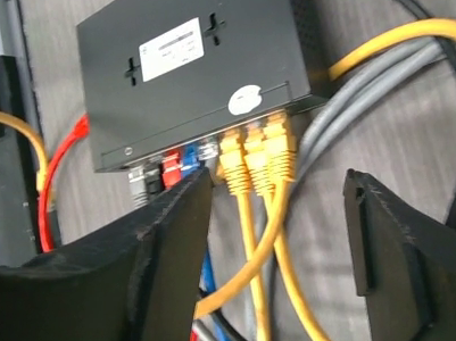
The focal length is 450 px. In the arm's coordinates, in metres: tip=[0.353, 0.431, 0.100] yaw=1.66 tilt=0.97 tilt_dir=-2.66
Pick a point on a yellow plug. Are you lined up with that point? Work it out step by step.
Yellow plug: at (233, 163)
Where the gripper would land if lowered straight down: (359, 163)
Gap right in the image ≈ -0.057 m
Gap up in the image ≈ -0.001 m
Image right, in the arm's axes = (cos(yaw), sin(yaw)) = (cos(1.66), sin(1.66)) = (-0.089, 0.996)
Image up, in the arm's axes = (-sin(yaw), cos(yaw)) = (-0.996, -0.089)
Move = gap right × image right + gap up × image up = -0.057 × (-0.089, 0.996) + (-0.001) × (-0.996, -0.089) = (0.006, -0.057) m
New position = tip + move = (0.353, 0.431) + (0.006, -0.057) = (0.359, 0.374) m
Distance to move = √(0.006² + (-0.057)²) = 0.057 m
Lined up (within 0.02 m)? 0.057 ≥ 0.02, so no
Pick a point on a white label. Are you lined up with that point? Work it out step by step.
White label: at (165, 53)
Where the gripper would land if lowered straight down: (359, 163)
Gap right in the image ≈ -0.102 m
Gap up in the image ≈ 0.056 m
Image right, in the arm's axes = (cos(yaw), sin(yaw)) = (cos(1.66), sin(1.66)) = (-0.089, 0.996)
Image up, in the arm's axes = (-sin(yaw), cos(yaw)) = (-0.996, -0.089)
Move = gap right × image right + gap up × image up = -0.102 × (-0.089, 0.996) + 0.056 × (-0.996, -0.089) = (-0.047, -0.107) m
New position = tip + move = (0.353, 0.431) + (-0.047, -0.107) = (0.306, 0.324) m
Distance to move = √((-0.047)² + (-0.107)²) = 0.117 m
Lined up (within 0.02 m)? 0.117 ≥ 0.02, so no
